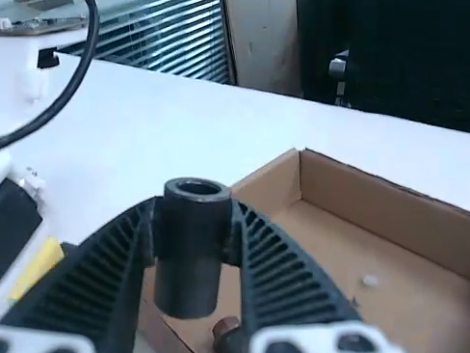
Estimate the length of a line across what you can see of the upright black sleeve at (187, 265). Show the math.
True span ≈ 4.0 cm
Edge pixels: (181, 318), (199, 179)
Span in the image = sqrt((199 - 181)^2 + (318 - 179)^2) = 140 px
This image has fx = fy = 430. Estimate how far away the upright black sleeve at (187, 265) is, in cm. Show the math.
Depth = focal length * true span / span in the image = 430 * 4.0 / 140 = 12.3 cm
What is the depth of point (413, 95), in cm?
70.2
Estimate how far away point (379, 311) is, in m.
0.239
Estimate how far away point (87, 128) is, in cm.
42.4
